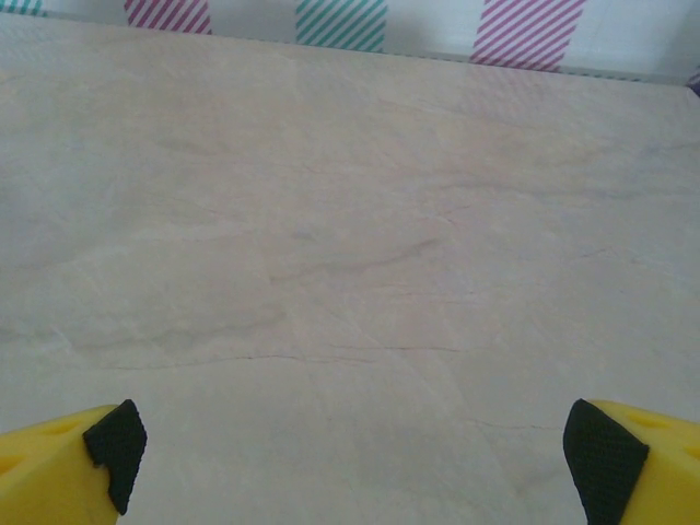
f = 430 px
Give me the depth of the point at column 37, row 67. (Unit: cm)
roughly 35.1 centimetres
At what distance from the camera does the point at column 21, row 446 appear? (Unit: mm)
roughly 73 millimetres
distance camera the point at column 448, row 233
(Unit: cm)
roughly 24.5 centimetres
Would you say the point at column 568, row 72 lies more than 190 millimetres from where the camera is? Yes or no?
yes
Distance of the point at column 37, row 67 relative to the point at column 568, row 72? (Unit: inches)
roughly 19.0 inches
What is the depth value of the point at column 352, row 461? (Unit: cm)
roughly 16.0 centimetres
